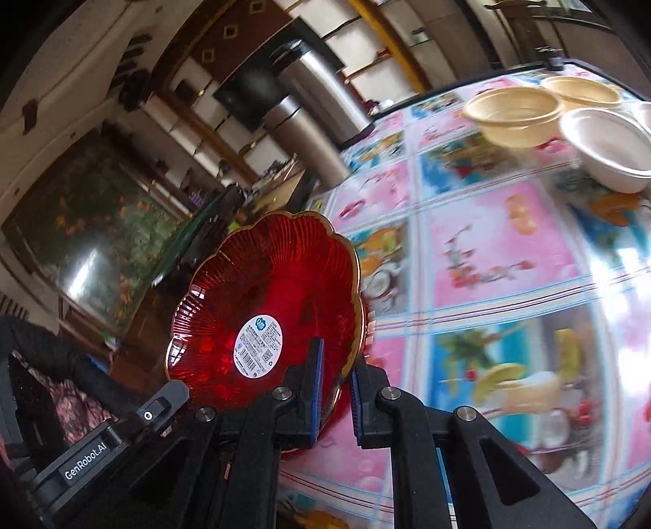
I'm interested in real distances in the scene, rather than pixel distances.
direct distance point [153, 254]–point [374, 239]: 3.1 metres.
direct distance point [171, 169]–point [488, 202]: 3.8 metres.
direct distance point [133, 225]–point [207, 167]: 1.2 metres.
